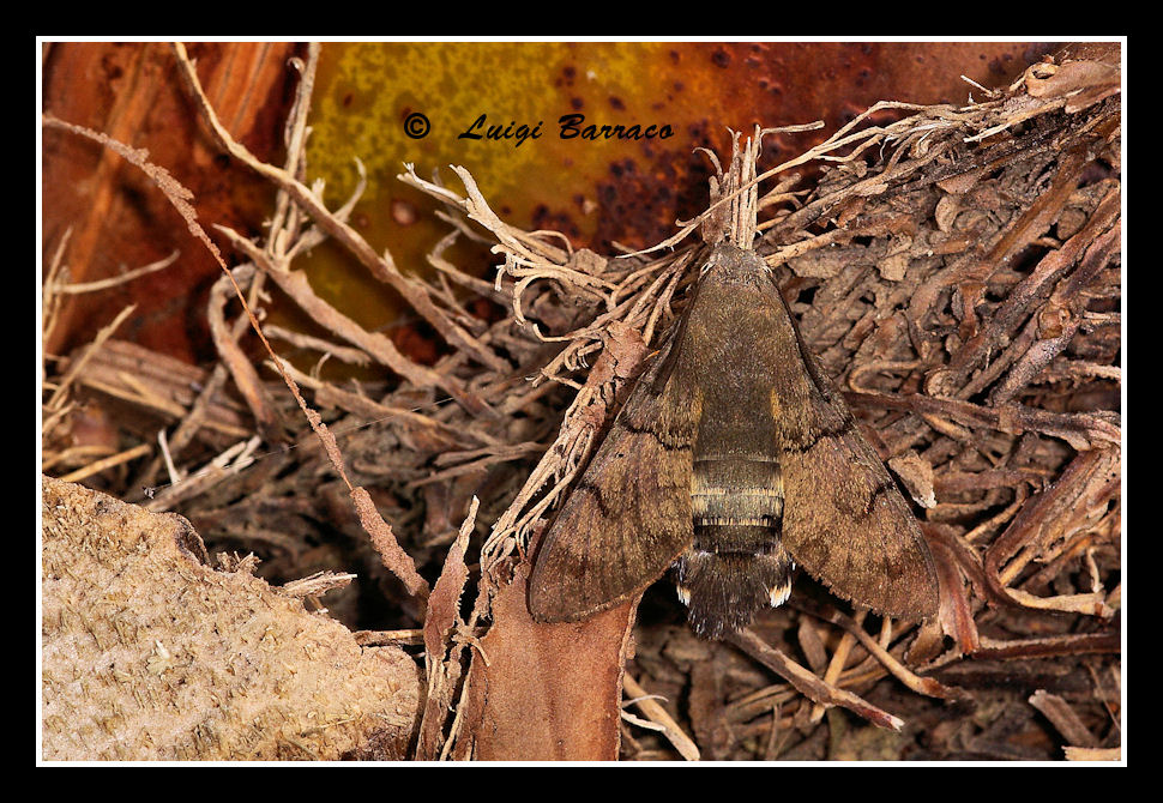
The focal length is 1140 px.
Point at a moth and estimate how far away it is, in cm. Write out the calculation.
Position in the image: (733, 477)
Opposite edges: (531, 574), (855, 423)
Apparent size = sqrt((855 - 531)**2 + (574 - 423)**2) = 357 px
Actual size ~ 2.5 cm
Depth = focal length * actual size / apparent size = 1140 * 2.5 / 357 = 8.0 cm
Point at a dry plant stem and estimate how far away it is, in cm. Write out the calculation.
Position in the image: (312, 416)
Opposite edges: (46, 114), (423, 592)
Apparent size = sqrt((423 - 46)**2 + (592 - 114)**2) = 609 px
Actual size ~ 4.1 cm
Depth = focal length * actual size / apparent size = 1140 * 4.1 / 609 = 7.7 cm
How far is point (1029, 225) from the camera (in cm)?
8.1
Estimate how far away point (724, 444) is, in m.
0.08
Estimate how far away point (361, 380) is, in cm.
9.5
